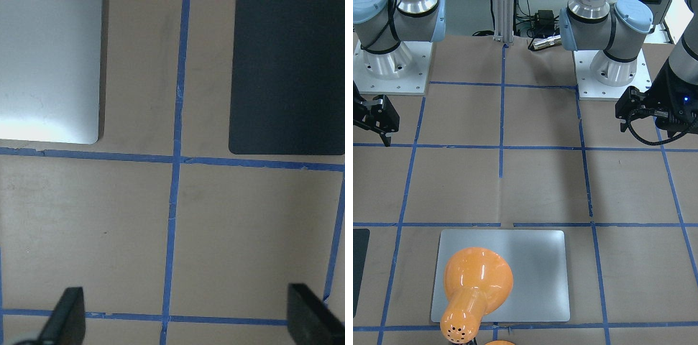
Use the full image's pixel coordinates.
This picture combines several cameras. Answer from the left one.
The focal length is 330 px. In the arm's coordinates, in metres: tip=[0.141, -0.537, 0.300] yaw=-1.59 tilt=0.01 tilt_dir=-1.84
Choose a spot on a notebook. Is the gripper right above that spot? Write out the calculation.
Notebook: at (14, 69)
Spot straight below the gripper: (165, 188)
Offset right in the picture ~ -0.189 m
Offset up in the picture ~ 0.163 m
Picture right, in the arm's axes = (cos(yaw), sin(yaw)) = (cos(-1.59), sin(-1.59)) = (-0.019, -1.000)
Picture up, in the arm's axes = (-sin(yaw), cos(yaw)) = (1.000, -0.019)
Move = offset right * picture right + offset up * picture up = -0.189 * (-0.019, -1.000) + 0.163 * (1.000, -0.019) = (0.167, 0.186) m
New position = tip + move = (0.141, -0.537) + (0.167, 0.186) = (0.308, -0.351) m
Distance to move = sqrt(0.167**2 + 0.186**2) = 0.250 m
Lined up (within 0.02 m)? 0.250 >= 0.02, so no
